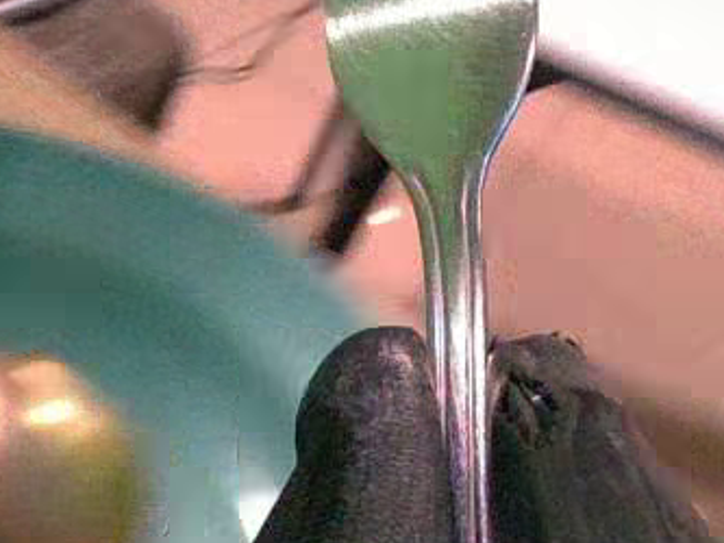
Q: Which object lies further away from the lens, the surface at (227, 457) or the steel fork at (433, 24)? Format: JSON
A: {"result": "surface at (227, 457)"}
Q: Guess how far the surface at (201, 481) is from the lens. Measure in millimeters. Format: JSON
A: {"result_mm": 190}
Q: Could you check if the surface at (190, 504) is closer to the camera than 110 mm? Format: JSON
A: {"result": false}
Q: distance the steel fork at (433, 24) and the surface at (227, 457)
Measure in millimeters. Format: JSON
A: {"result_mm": 116}
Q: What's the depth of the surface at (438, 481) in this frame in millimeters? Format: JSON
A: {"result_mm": 72}
